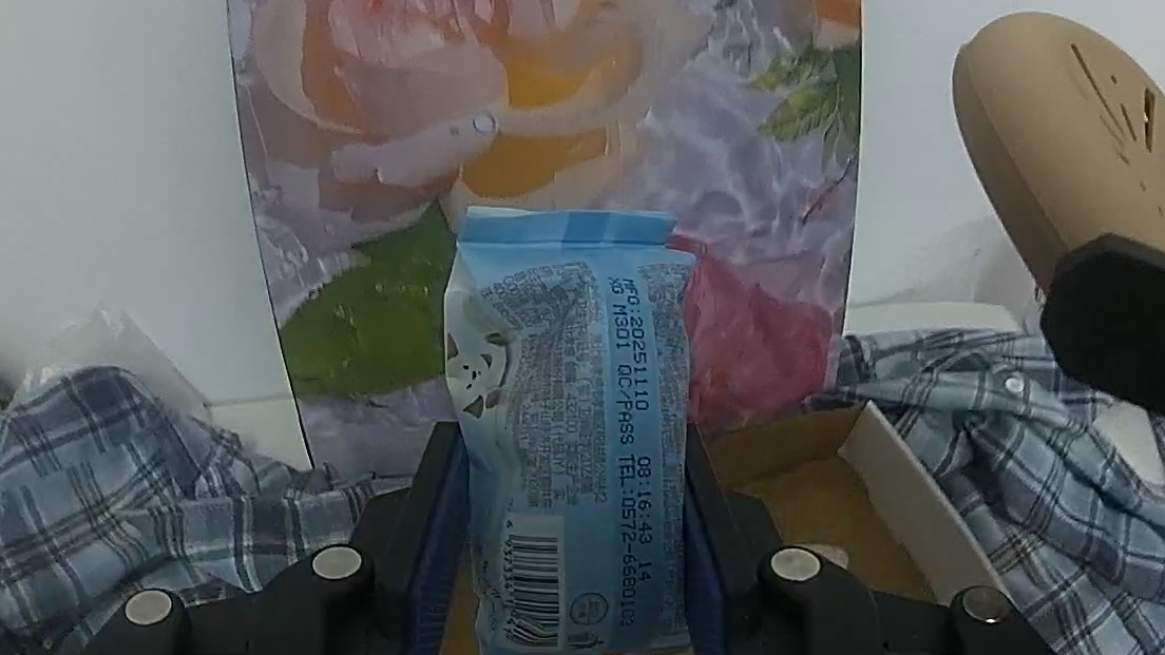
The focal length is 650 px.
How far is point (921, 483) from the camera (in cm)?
26.3
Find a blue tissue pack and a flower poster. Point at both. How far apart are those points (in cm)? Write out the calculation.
Blue tissue pack: at (562, 310), depth ≈ 9.6 cm
Flower poster: at (574, 30), depth ≈ 26.4 cm
Gap in the image plane ≈ 10.9 cm
Depth gap = 26.4 − 9.6 = 16.8 cm
Distance = √(gap in the image plane² + depth gap²) = √(10.9² + 16.8²) = 20.0 cm
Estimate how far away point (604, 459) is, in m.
0.089
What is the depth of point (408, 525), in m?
0.083
